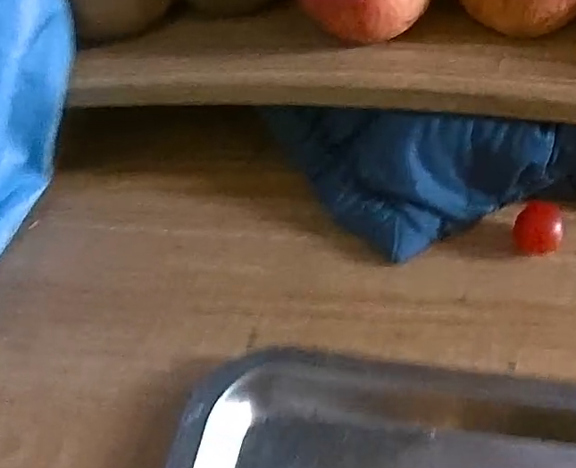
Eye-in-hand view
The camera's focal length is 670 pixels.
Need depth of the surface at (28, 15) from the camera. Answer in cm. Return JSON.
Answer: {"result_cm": 27.9}
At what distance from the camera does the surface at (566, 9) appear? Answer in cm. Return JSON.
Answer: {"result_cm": 26.9}
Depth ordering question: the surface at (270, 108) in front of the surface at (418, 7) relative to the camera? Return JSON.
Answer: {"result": false}
